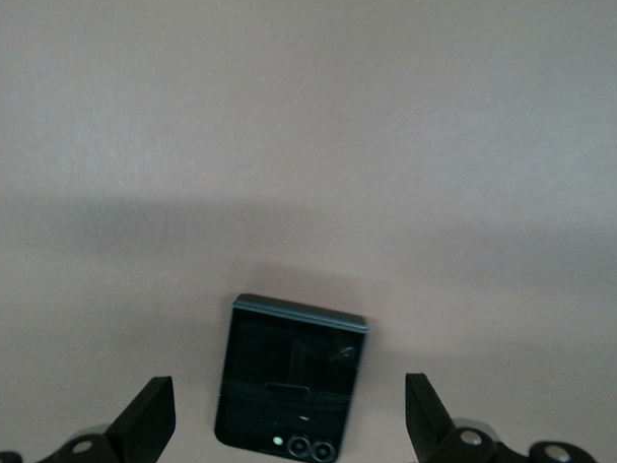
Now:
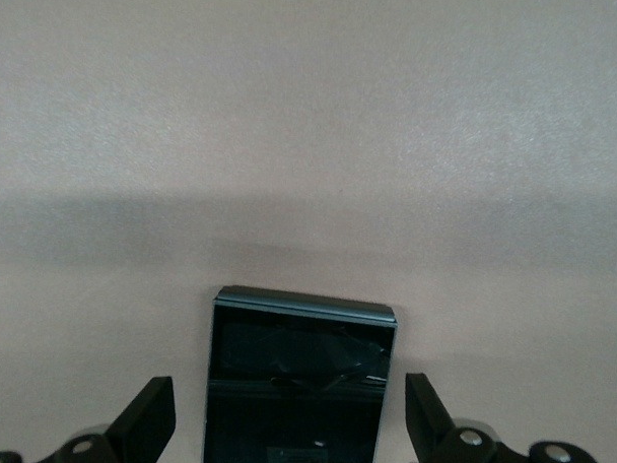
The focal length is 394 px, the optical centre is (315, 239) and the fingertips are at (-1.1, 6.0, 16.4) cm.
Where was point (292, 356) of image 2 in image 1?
[288, 350]
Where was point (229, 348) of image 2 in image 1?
[242, 341]
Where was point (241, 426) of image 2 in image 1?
[245, 401]
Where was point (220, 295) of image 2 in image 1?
[238, 301]
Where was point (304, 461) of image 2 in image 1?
[292, 431]
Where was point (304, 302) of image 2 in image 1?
[301, 310]
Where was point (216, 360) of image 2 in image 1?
[231, 350]
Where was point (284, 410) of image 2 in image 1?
[279, 391]
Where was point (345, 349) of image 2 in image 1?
[327, 347]
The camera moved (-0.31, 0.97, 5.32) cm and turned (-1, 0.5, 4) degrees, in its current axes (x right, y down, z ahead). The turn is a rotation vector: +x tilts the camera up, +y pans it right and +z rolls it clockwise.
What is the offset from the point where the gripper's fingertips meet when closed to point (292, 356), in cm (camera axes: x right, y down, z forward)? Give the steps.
Match in image 1: (288, 350)
Lens distortion: small
With the camera's turn undone = (288, 350) rotated by (1, -0.5, -4) degrees = (292, 344)
Shift in y = 344 − 356 = -12 px
Pixels from centre = 344 − 239 = 105 px
Depth = (focal length × move down − pixels from centre × move ahead) ÷ shift = (394 × 0.97 − 105 × 5.32) ÷ (-12) = (382.18 − 558.6) ÷ (-12) = -176.42 ÷ (-12) = 14.7 cm
Right of the camera = (x − centre x) × depth ÷ focal length = (292 − 315) × 14.7 ÷ 394 = -0.9 cm
Down from the camera = (y − centre y) × depth ÷ focal length = (356 − 239) × 14.7 ÷ 394 = 4.4 cm
Offset = (right, down, depth) − fingertips = (-0.9, 4.4, 14.7) − (-1.1, 6.0, 16.4) = (0.2, -1.6, -1.7) cm
Between the fingers? maybe
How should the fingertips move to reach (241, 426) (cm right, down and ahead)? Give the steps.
Match in image 1: (245, 401)
Lens distortion: small
With the camera's turn undone = (245, 401) rotated by (1, -0.5, -4) degrees = (253, 398)
Shift in y = 398 − 426 = -28 px
Pixels from centre = 398 − 239 = 159 px
Depth = (focal length × move down − pixels from centre × move ahead) ÷ shift = (394 × 0.97 − 159 × 5.32) ÷ (-28) = (382.18 − 845.88) ÷ (-28) = -463.7 ÷ (-28) = 16.6 cm
Right of the camera = (x − centre x) × depth ÷ focal length = (241 − 315) × 16.6 ÷ 394 = -3.1 cm
Down from the camera = (y − centre y) × depth ÷ focal length = (426 − 239) × 16.6 ÷ 394 = 7.9 cm
Offset = (right, down, depth) − fingertips = (-3.1, 7.9, 16.6) − (-1.1, 6.0, 16.4) = (-2.0, 1.9, 0.2) cm
Between the fingers? no
